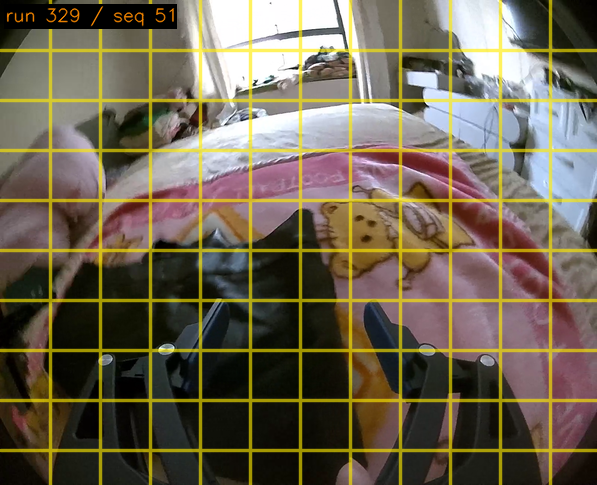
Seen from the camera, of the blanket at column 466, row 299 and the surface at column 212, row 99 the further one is the surface at column 212, row 99.
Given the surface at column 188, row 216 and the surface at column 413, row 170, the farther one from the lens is the surface at column 188, row 216.
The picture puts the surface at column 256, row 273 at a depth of 21.9 centimeters.
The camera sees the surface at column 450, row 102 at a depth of 119.2 centimeters.
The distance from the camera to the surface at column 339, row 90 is 212.7 centimeters.
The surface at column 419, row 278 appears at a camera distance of 22.6 centimeters.
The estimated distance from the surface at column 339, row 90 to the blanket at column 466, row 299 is 266.5 centimeters.
